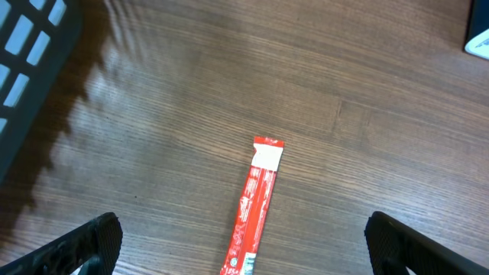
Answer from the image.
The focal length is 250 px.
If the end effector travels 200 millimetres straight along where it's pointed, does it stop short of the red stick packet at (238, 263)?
nope
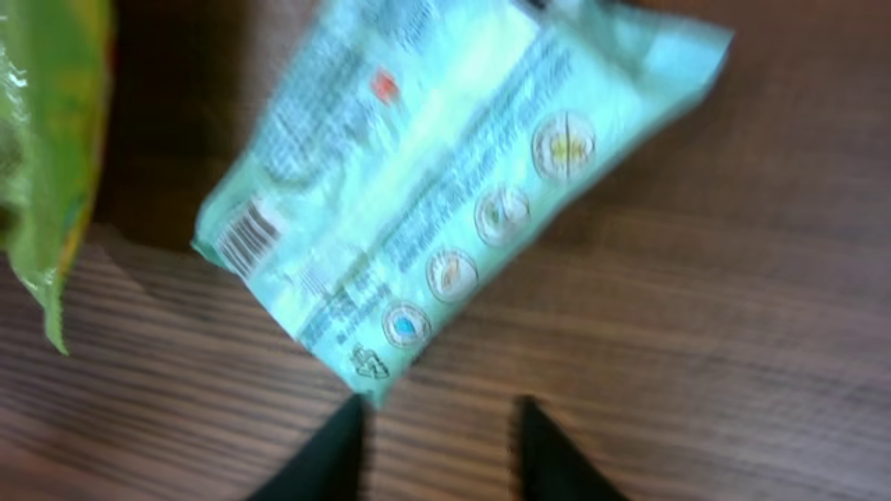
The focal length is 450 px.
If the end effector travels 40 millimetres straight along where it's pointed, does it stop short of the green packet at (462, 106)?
nope
